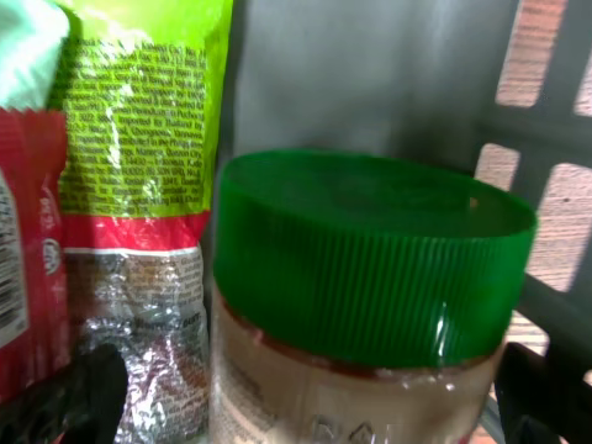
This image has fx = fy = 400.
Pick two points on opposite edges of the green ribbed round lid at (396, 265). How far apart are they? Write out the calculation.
Actual span ≈ 5.7 cm
Endpoints: (216, 235), (520, 286)
Span in pixels = sqrt((520 - 216)^2 + (286 - 235)^2) = 308 px
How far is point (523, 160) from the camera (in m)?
0.09
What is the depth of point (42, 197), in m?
0.08
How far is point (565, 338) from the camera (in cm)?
7.9
